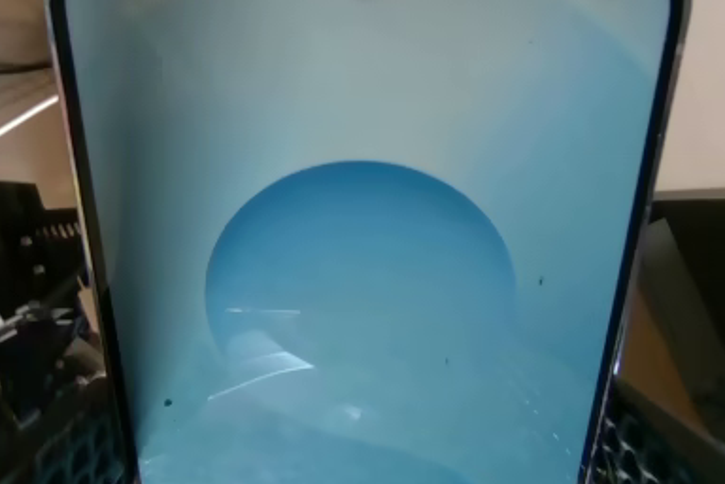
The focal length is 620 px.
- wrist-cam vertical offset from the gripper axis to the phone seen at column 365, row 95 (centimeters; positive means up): 5.2
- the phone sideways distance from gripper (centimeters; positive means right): 0.3
